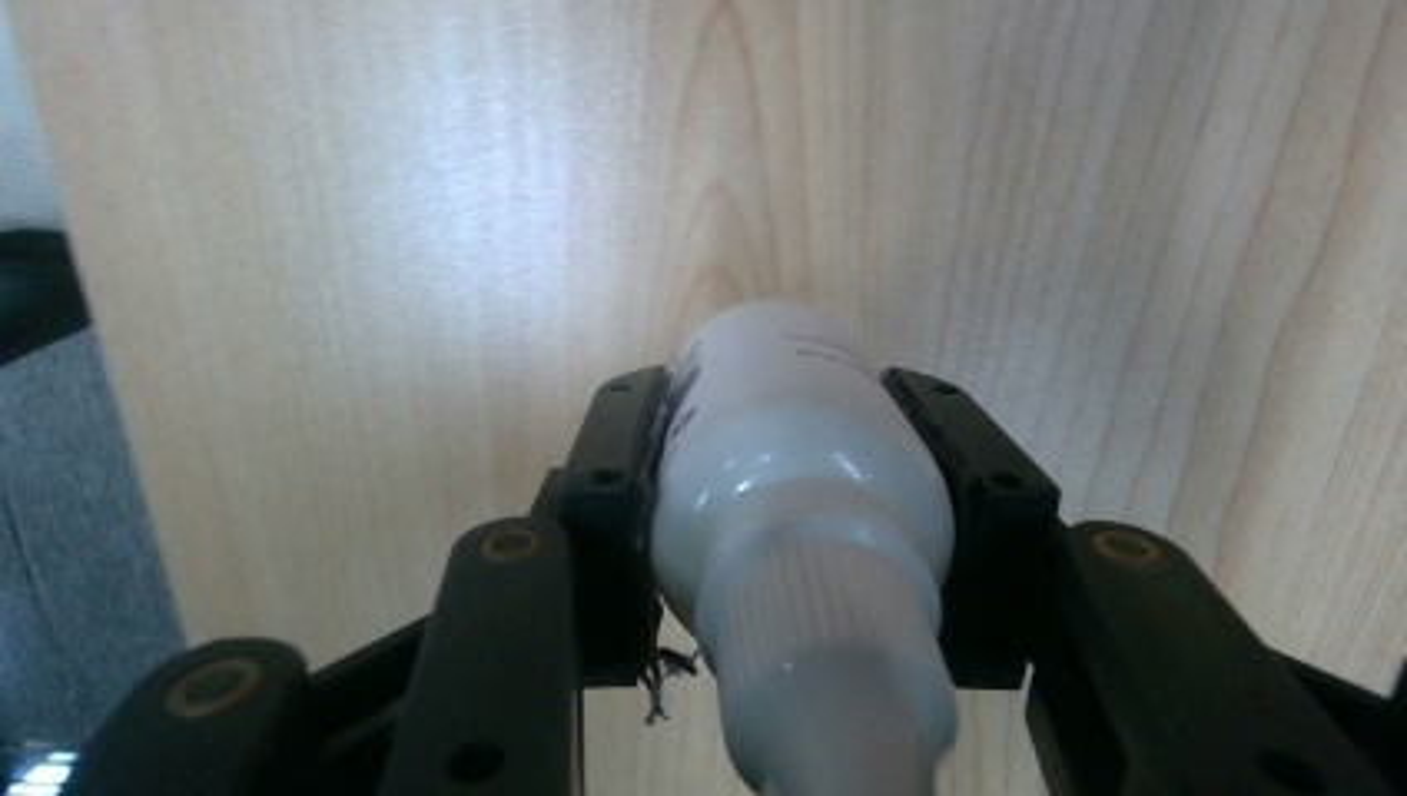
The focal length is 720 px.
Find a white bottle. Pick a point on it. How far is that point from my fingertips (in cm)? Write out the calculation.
Where the fingertips would meet: pixel (759, 439), depth: about 11.2 cm
White bottle: pixel (804, 515), depth: about 6.8 cm
Forward = object depth - fingertip depth = 6.8 - 11.2 = -4.4 cm
Right of the fingertips: about 0.1 cm
Down from the fingertips: about 0.5 cm
Distance = sqrt(forward^2 + right^2 + down^2) = sqrt((-4.4)^2 + 0.1^2 + 0.5^2) = 4.4 cm
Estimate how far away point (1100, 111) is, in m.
0.127
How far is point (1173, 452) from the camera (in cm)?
15.0
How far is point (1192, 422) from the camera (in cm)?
14.8
